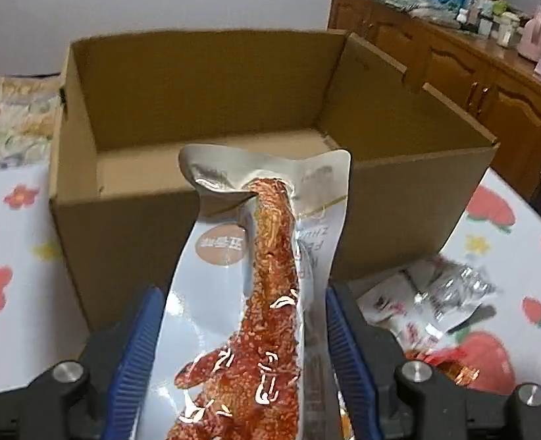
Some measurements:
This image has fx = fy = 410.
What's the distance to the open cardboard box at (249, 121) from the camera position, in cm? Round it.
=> The depth is 45 centimetres.
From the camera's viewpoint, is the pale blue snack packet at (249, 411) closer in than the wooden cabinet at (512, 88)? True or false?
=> true
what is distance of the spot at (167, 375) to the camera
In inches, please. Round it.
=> Roughly 4 inches from the viewpoint.
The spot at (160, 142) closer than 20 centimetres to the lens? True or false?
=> false
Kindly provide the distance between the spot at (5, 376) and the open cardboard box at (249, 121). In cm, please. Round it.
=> About 36 centimetres, straight-line.
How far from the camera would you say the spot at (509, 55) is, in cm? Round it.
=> The depth is 136 centimetres.
